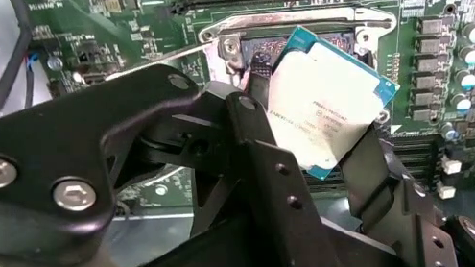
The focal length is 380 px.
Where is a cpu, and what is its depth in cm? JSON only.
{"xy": [327, 106], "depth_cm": 14.3}
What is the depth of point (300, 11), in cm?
19.2
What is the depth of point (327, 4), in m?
0.19
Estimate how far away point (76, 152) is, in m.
0.07
